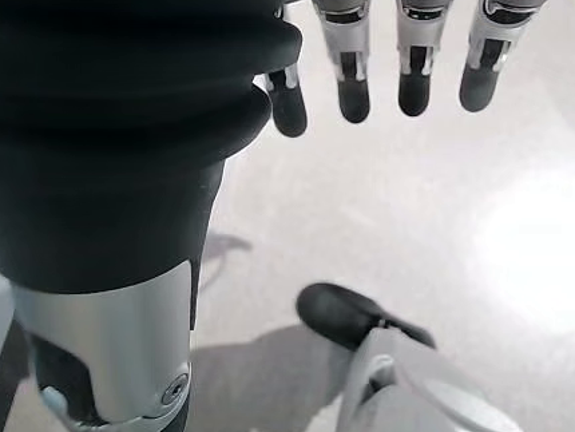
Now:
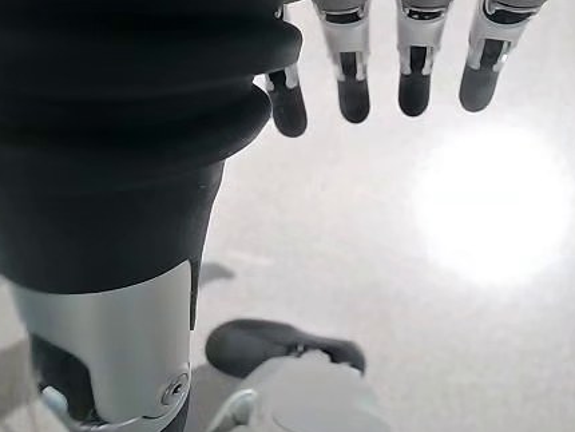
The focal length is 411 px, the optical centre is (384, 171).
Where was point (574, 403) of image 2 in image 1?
out of view
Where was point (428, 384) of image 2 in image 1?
[493, 394]
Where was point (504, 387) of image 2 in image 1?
[569, 421]
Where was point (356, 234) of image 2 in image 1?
[454, 232]
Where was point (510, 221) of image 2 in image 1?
out of view
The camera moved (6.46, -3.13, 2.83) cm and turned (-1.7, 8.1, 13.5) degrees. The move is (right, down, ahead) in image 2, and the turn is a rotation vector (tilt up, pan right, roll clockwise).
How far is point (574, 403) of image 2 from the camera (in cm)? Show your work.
In image 1: out of view, so can't triangulate
Depth ~ 50.2 cm
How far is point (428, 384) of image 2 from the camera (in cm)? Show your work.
In image 1: (493, 394)
Lens distortion: small
With the camera's turn undone = (493, 394) rotated by (1.7, -8.1, -13.5) degrees = (477, 348)
Disparity in x = 477 - 428 = 49 px
Pixels from centre = 477 - 384 = 93 px
Depth = (focal length * move right - pixels from centre * move ahead) / disparity = (411 * 6.46 - 93 * 2.83) / 49 = (2655.06 - 263.19) / 49 = 2391.87 / 49 = 48.8 cm
